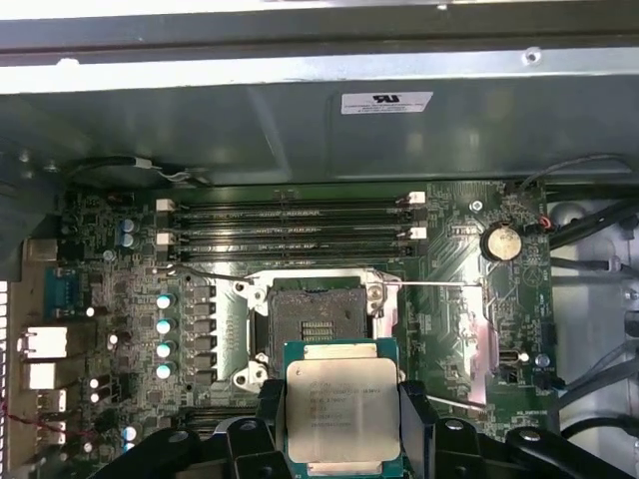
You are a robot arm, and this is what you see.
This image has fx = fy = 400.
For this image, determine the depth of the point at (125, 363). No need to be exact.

24 cm

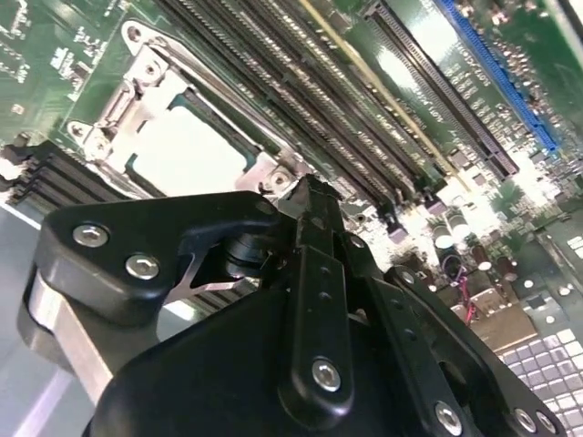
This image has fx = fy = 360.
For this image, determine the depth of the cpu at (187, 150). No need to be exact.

16 cm

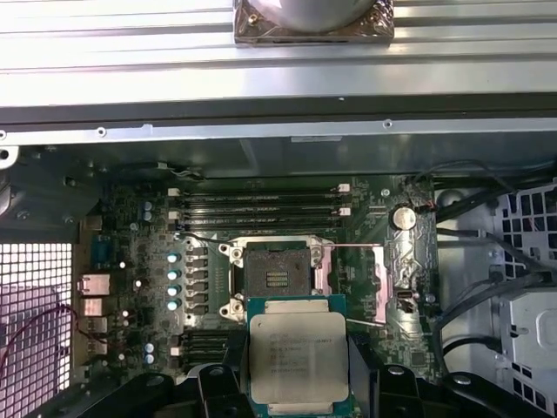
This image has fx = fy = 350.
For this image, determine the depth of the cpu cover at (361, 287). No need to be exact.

30 cm

